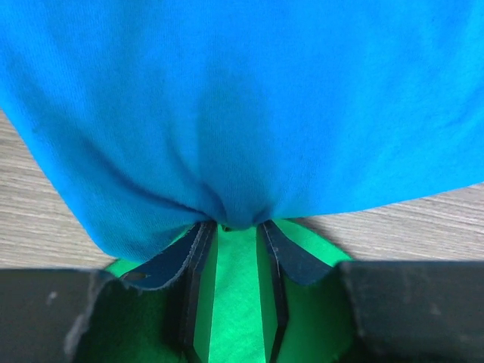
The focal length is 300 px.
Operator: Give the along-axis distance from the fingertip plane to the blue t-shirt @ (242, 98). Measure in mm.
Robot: 19 mm or so.
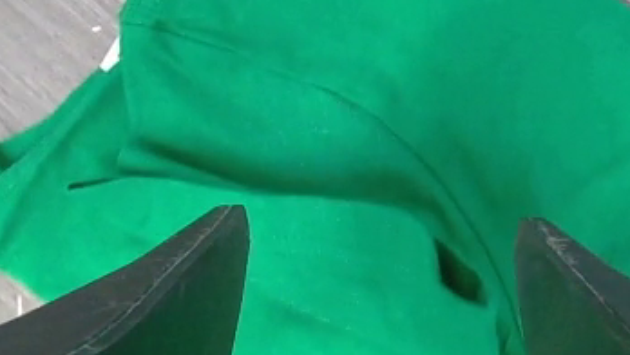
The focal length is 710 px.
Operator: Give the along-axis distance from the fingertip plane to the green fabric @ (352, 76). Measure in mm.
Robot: 96 mm or so.
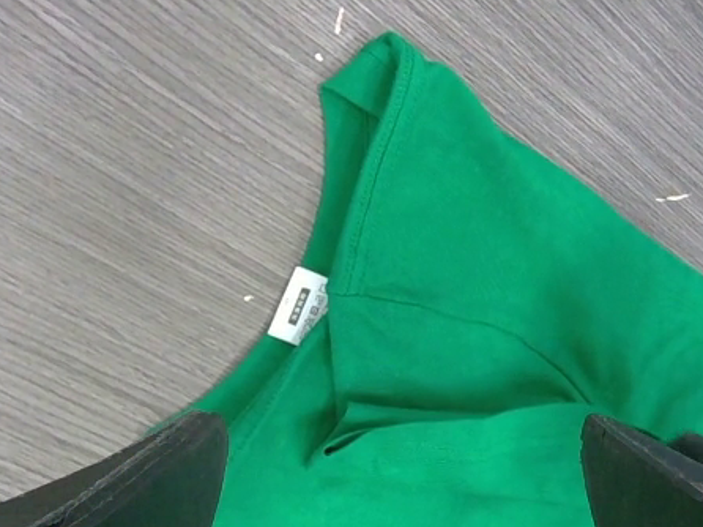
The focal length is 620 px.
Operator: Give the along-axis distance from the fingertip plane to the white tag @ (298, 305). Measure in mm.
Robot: 96 mm or so.
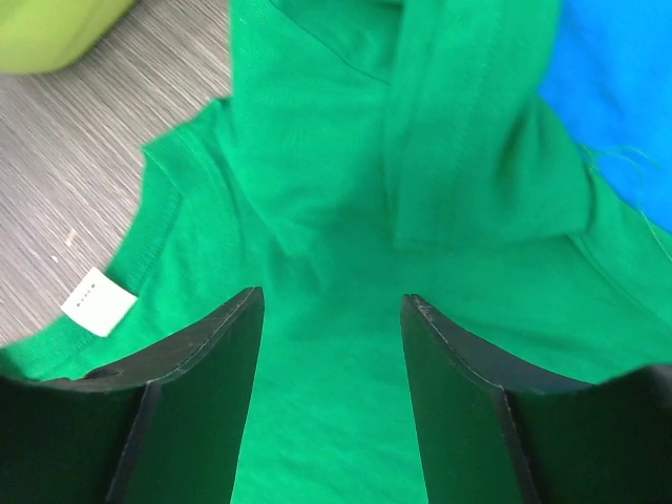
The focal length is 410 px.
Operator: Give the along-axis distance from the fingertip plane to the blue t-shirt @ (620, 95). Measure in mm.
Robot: 58 mm or so.
